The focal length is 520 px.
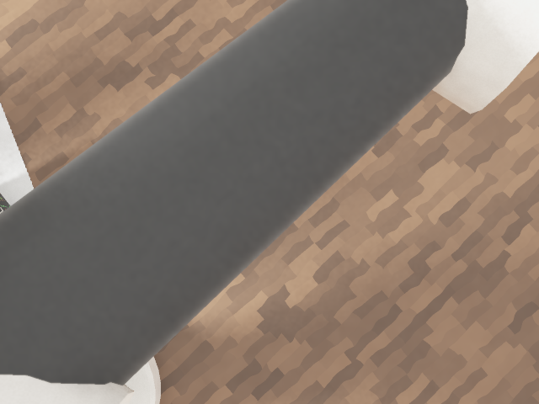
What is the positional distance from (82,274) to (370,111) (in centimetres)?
13.9

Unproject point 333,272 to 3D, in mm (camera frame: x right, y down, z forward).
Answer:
(64, 71, 531)

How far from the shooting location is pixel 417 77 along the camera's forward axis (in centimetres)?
24.9

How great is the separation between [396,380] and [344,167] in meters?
0.35

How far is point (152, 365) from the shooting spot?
1.618 feet

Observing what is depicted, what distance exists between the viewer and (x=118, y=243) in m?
0.18

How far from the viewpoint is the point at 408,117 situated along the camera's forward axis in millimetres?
552

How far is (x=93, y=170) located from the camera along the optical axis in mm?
197

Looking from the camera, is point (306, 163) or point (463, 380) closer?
point (306, 163)

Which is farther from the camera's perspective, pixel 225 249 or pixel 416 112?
pixel 416 112

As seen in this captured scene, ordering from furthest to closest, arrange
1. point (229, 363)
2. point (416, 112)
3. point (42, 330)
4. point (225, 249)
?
point (416, 112) → point (229, 363) → point (225, 249) → point (42, 330)

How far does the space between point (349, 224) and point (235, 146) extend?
350 mm

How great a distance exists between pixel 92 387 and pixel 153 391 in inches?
12.55

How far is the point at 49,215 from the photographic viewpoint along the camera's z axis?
0.19 m

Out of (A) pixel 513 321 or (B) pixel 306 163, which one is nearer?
(B) pixel 306 163

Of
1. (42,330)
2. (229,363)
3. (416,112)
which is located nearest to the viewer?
(42,330)

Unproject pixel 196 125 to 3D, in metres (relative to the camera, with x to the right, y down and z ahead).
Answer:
(-0.028, -0.029, 0.203)

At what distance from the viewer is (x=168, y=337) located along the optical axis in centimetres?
21.0

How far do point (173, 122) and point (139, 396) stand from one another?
352 mm

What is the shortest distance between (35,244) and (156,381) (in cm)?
34.9

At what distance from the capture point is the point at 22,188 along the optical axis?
53.5 centimetres

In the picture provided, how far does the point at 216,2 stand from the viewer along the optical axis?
56.5 cm

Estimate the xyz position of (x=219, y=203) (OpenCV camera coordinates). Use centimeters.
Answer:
(-1.9, 0.0, 19.9)
